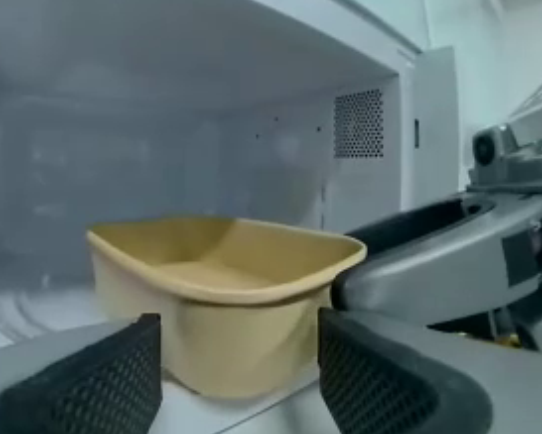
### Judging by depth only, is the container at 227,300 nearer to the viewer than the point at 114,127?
Yes

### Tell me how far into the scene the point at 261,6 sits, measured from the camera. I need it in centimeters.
11.6 centimeters

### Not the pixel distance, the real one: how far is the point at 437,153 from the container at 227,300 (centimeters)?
22.3 centimeters

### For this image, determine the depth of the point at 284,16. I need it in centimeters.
12.6 centimeters

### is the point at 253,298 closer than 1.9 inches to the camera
No

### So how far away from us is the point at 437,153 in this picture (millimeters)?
234 millimeters

